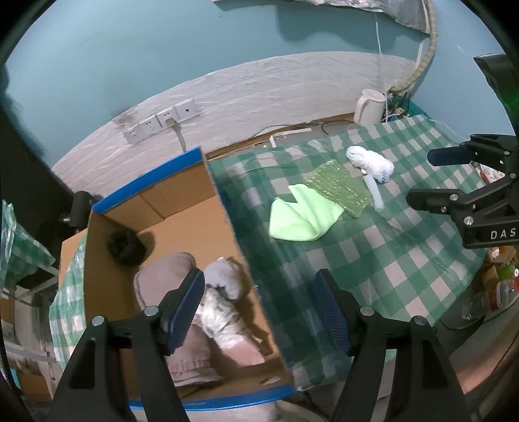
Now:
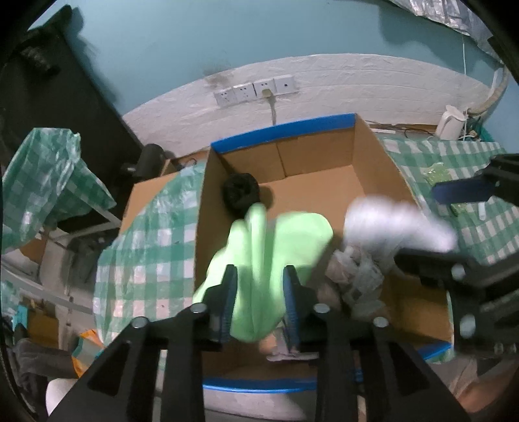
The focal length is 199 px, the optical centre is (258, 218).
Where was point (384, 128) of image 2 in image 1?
[298, 127]
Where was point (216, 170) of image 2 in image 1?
[101, 229]
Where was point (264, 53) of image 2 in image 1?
[162, 83]
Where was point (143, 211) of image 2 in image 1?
[69, 267]
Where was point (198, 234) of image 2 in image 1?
[84, 292]
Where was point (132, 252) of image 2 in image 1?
[68, 305]
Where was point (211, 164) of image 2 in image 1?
[94, 225]
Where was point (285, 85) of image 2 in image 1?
[187, 110]
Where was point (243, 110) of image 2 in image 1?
[154, 143]
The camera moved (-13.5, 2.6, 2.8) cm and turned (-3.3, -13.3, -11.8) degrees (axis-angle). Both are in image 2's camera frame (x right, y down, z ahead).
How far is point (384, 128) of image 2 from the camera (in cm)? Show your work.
Same point in image 1: (298, 127)
Lens distortion: too large to triangulate
Depth by eye: about 79.0 cm
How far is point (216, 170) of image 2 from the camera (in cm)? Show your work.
Same point in image 1: (101, 229)
Lens distortion: too large to triangulate
Depth by eye: about 28.2 cm
